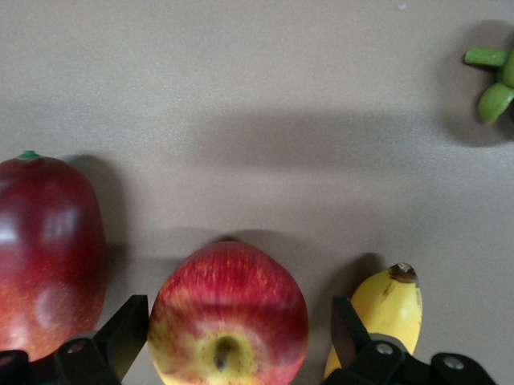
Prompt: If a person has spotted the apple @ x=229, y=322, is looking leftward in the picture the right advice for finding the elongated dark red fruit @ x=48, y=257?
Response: Yes

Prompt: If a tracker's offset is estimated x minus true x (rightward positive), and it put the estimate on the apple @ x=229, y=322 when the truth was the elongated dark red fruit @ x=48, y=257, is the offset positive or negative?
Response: Positive

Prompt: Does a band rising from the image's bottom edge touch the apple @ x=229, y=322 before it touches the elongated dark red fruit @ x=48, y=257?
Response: Yes

